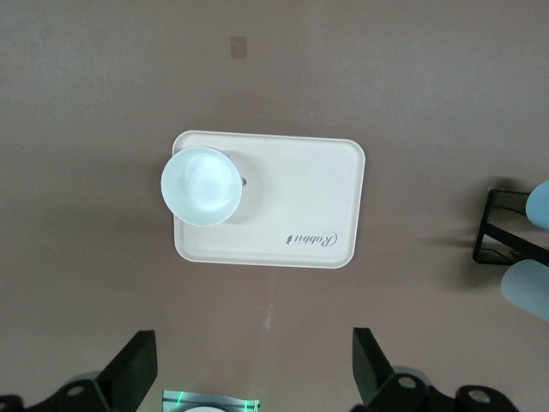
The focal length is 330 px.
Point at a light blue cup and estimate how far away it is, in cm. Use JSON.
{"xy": [201, 182], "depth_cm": 52.7}
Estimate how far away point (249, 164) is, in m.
0.54
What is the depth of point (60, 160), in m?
0.53
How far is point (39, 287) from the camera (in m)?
0.59
